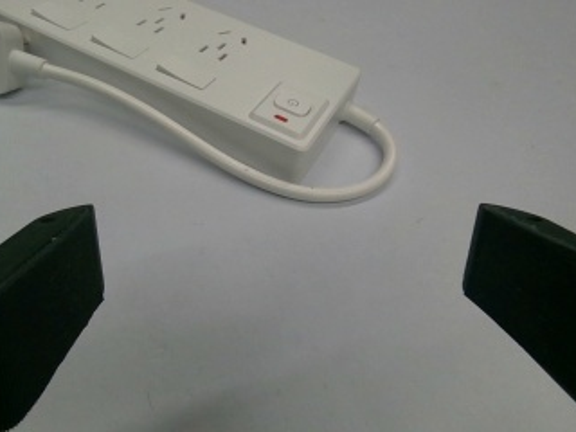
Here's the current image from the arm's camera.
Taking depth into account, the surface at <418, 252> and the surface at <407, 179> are 0.048 m apart.
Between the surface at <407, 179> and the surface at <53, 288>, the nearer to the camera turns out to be the surface at <53, 288>.
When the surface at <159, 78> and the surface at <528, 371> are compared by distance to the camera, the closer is the surface at <528, 371>.
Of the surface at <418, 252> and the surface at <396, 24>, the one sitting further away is the surface at <396, 24>.
